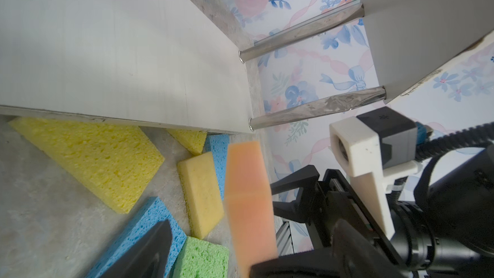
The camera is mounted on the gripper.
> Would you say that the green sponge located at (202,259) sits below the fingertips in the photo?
Yes.
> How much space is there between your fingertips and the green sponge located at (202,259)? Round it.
25 centimetres.
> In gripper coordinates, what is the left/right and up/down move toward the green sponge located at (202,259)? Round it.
7 centimetres to the left and 21 centimetres down.
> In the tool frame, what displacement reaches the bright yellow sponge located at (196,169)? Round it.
9 centimetres to the left, 12 centimetres down and 18 centimetres forward.
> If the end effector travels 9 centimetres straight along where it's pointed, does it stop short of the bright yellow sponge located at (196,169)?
Yes.
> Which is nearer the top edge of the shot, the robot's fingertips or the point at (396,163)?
The point at (396,163).
